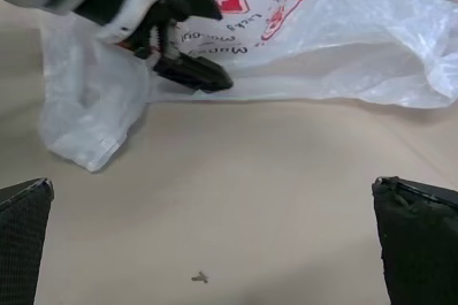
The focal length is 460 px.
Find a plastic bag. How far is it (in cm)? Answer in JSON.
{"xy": [323, 22], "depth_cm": 35.4}
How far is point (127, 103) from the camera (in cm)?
32.4
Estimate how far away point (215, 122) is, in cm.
32.1
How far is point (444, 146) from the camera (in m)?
0.333
